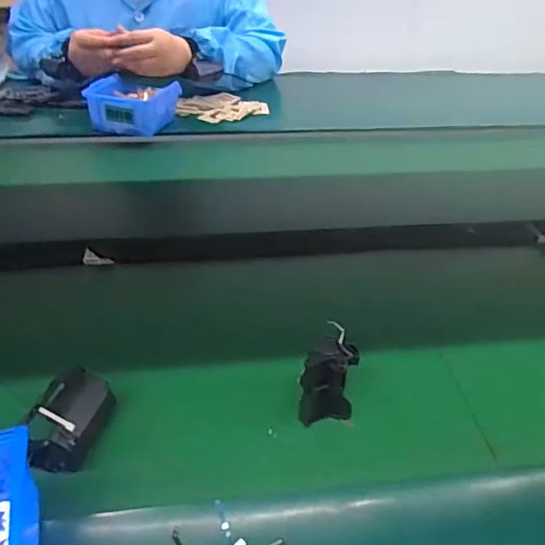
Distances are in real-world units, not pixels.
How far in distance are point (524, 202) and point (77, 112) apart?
3.216 feet

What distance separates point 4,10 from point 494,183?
3.894 feet

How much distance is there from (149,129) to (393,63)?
1993 mm

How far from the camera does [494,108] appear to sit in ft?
3.818

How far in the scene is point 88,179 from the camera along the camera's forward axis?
3.274 feet

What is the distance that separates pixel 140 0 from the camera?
1072mm

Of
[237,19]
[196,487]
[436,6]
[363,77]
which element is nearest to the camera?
[196,487]

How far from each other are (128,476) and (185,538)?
8.2 centimetres

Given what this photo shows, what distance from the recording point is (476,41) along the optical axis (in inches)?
94.51

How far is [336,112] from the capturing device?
3.946 ft

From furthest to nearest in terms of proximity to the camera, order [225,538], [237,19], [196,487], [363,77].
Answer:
[363,77]
[237,19]
[196,487]
[225,538]

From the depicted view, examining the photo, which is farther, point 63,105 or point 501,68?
point 501,68

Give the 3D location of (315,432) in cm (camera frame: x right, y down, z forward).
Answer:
(3.6, 13.5, 44.0)

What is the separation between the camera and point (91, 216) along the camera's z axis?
3.442ft

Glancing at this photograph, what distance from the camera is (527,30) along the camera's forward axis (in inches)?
92.51

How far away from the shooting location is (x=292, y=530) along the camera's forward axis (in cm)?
35.5

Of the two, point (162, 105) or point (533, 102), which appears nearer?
point (162, 105)

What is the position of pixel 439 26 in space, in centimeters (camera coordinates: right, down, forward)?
(76.9, -113.6, 235.0)

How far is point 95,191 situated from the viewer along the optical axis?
102.3 cm

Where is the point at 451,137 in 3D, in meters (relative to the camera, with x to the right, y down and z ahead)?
(0.418, -0.317, 1.200)

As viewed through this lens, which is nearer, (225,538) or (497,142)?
(225,538)

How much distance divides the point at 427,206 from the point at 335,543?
1.018 metres

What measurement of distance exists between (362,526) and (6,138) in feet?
2.810
